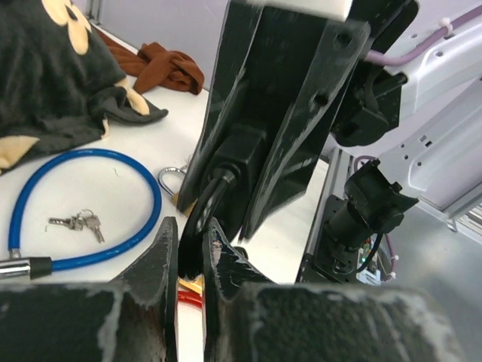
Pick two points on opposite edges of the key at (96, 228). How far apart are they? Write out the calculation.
Actual size ≈ 3.8 cm
Endpoints: (88, 216), (104, 240)
Size in the image = √((104 − 88)² + (240 − 216)²) = 29 px
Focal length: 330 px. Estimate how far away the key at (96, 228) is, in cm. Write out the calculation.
Distance from the camera = focal length × actual size / size in the image = 330 × 3.8 / 29 = 43.2 cm
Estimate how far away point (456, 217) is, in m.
0.731
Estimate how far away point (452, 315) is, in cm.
52.0
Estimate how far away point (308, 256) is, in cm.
50.5
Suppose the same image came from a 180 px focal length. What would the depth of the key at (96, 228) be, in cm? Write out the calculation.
Distance from the camera = focal length × actual size / size in the image = 180 × 3.8 / 29 = 23.6 cm
